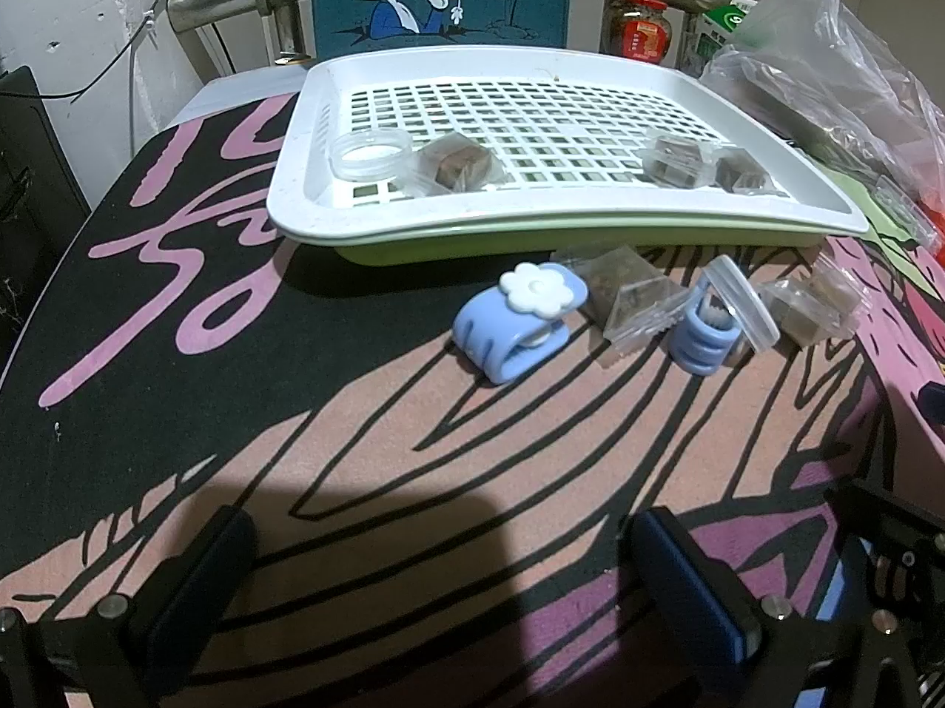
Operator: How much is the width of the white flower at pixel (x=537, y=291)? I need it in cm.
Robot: 2.3 centimeters
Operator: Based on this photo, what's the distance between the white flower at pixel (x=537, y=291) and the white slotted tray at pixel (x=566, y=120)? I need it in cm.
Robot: 18.8 centimeters
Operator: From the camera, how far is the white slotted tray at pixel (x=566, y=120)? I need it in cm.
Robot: 24.9 centimeters
